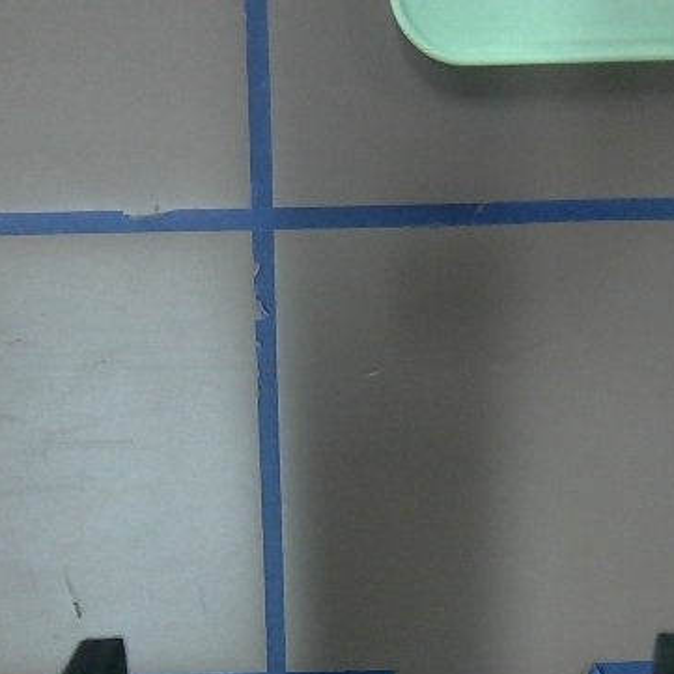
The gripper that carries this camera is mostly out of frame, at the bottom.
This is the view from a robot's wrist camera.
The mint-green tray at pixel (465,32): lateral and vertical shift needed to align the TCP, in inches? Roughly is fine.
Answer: right by 2 and up by 7
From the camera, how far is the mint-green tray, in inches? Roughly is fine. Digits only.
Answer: 15
